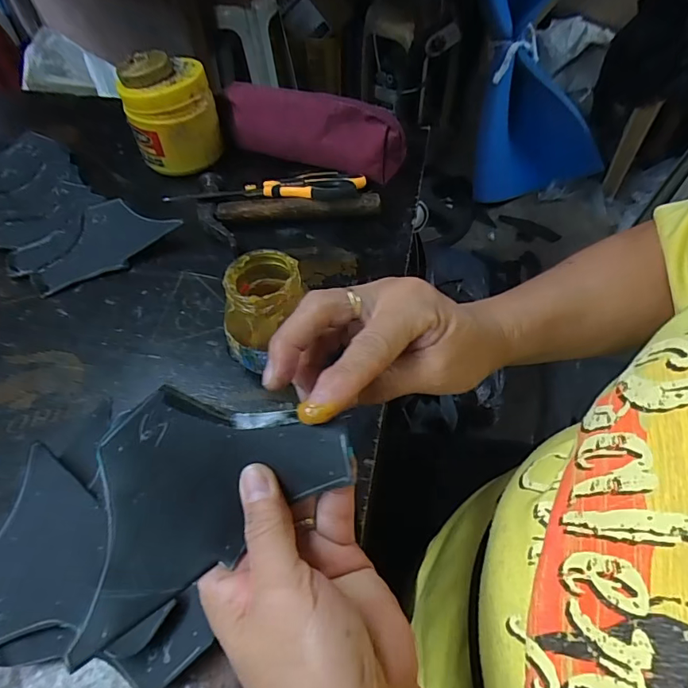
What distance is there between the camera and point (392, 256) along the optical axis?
1.507 feet

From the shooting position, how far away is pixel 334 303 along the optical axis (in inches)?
9.12

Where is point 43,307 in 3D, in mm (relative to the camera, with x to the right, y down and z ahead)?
(-276, -34, 426)

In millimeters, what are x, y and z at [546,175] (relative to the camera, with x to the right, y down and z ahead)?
(680, -565, 1562)

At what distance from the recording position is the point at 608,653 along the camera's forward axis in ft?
0.527

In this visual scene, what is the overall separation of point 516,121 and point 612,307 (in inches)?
55.12

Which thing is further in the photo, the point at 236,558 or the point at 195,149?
the point at 195,149

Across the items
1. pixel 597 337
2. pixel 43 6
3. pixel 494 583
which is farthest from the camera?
pixel 43 6

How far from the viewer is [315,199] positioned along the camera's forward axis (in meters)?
0.470

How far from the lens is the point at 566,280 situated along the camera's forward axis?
328 millimetres

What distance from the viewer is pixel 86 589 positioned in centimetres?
25.4

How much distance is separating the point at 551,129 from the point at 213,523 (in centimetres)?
166.5

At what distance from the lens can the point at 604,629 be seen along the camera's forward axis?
16.6 cm

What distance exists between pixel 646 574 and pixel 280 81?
6.861 ft

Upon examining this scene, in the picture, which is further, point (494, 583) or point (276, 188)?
point (276, 188)

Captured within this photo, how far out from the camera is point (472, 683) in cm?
26.0

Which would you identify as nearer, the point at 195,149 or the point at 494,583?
the point at 494,583

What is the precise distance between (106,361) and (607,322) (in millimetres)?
386

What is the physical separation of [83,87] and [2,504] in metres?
0.693

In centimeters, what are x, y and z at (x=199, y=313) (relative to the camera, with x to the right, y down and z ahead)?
(-13.0, -2.7, 41.7)

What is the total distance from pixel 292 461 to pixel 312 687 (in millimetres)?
84

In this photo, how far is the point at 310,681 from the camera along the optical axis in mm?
159

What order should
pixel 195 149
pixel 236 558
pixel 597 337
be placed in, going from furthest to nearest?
pixel 195 149, pixel 597 337, pixel 236 558
